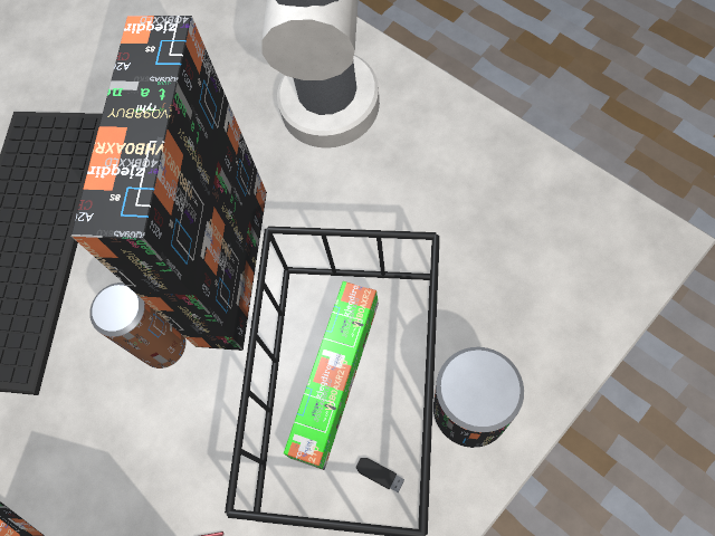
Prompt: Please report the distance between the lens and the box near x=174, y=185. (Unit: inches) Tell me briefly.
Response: 20.3 in, roughly.

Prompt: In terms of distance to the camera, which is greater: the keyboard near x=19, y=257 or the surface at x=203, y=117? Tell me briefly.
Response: The keyboard near x=19, y=257 is the farther one.

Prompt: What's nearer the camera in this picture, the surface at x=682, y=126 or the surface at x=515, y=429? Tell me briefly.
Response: The surface at x=515, y=429, I think.

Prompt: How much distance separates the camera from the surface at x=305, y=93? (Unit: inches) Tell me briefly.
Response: 30.4 in from the camera.

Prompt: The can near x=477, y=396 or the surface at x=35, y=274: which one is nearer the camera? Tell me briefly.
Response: The nearer one is the can near x=477, y=396.

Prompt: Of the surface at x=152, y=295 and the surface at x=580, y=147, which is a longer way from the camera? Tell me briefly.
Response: The surface at x=580, y=147, I'd say.

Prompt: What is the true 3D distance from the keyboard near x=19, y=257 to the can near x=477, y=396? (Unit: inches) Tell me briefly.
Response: Straight line: 21.5 in.

